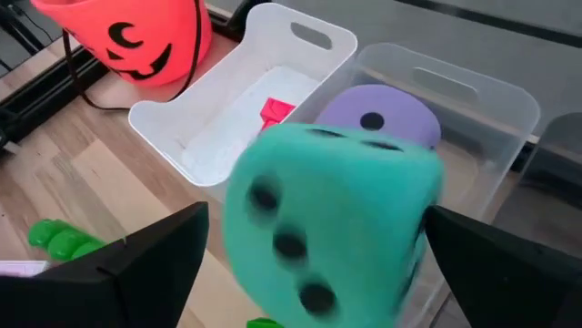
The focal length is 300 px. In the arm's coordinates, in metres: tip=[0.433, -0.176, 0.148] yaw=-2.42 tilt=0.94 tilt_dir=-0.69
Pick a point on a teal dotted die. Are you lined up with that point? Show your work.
Teal dotted die: at (334, 188)
Spot straight below the gripper: (320, 215)
Gap right in the image ≈ 0.007 m
Gap up in the image ≈ 0.002 m
Image right, in the arm's axes = (cos(yaw), sin(yaw)) = (cos(-2.42), sin(-2.42)) = (-0.751, -0.661)
Image up, in the arm's axes = (-sin(yaw), cos(yaw)) = (0.661, -0.751)
Move = gap right × image right + gap up × image up = 0.007 × (-0.751, -0.661) + 0.002 × (0.661, -0.751) = (-0.004, -0.006) m
New position = tip + move = (0.433, -0.176) + (-0.004, -0.006) = (0.429, -0.182) m
Distance to move = √((-0.004)² + (-0.006)²) = 0.007 m
Lined up (within 0.02 m)? 0.007 < 0.02, so yes
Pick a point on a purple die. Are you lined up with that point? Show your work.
Purple die: at (373, 107)
Spot straight below the gripper: (320, 215)
Gap right in the image ≈ 0.035 m
Gap up in the image ≈ 0.110 m
Image right, in the arm's axes = (cos(yaw), sin(yaw)) = (cos(-2.42), sin(-2.42)) = (-0.751, -0.661)
Image up, in the arm's axes = (-sin(yaw), cos(yaw)) = (0.661, -0.751)
Move = gap right × image right + gap up × image up = 0.035 × (-0.751, -0.661) + 0.110 × (0.661, -0.751) = (0.046, -0.106) m
New position = tip + move = (0.433, -0.176) + (0.046, -0.106) = (0.479, -0.282) m
Distance to move = √(0.046² + (-0.106)²) = 0.116 m
Lined up (within 0.02 m)? 0.116 ≥ 0.02, so no
